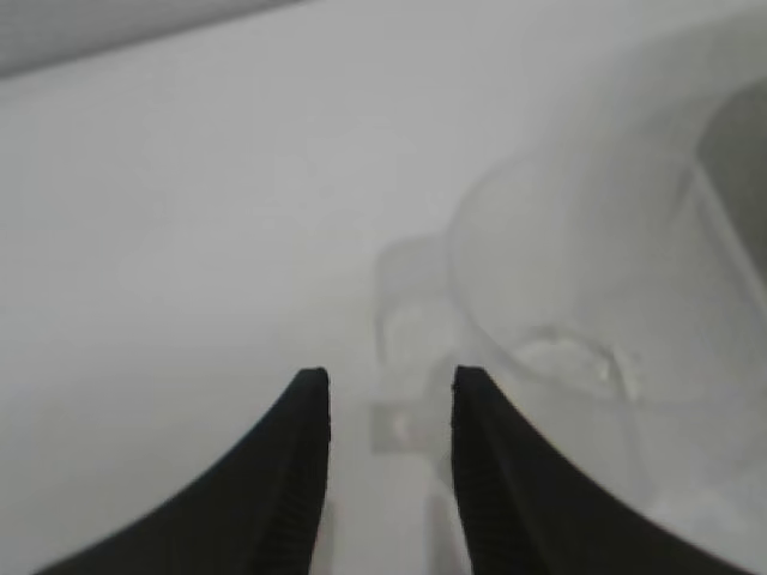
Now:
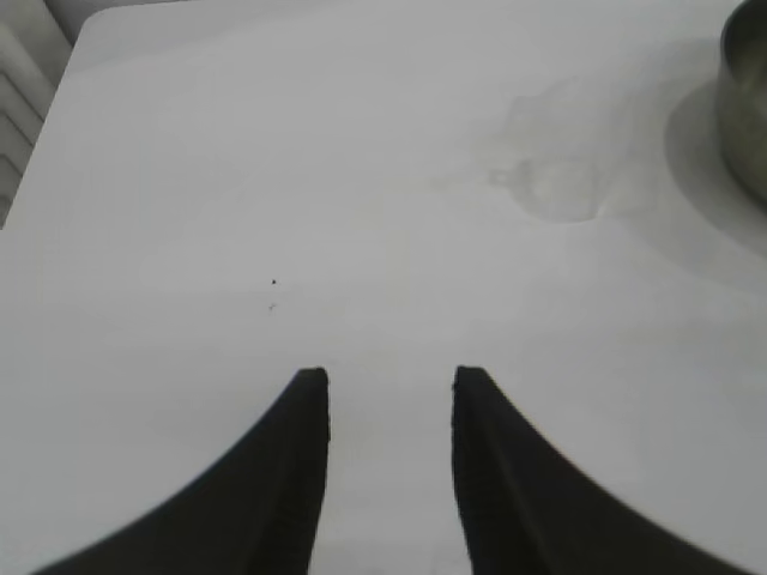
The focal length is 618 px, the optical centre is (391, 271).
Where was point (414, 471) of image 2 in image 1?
out of view
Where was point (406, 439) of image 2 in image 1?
out of view
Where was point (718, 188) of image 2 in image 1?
out of view
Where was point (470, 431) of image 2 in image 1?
on the gripper
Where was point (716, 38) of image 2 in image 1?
out of view
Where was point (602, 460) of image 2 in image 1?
out of view
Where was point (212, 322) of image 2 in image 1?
out of view
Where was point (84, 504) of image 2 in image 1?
out of view
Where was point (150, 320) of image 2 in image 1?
out of view
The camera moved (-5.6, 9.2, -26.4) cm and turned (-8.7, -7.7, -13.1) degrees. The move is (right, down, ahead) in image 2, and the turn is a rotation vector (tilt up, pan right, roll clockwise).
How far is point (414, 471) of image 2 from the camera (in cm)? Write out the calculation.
In image 1: out of view, so can't triangulate
Depth: about 27.9 cm
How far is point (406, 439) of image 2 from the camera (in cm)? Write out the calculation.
In image 1: out of view, so can't triangulate
Depth: about 28.8 cm
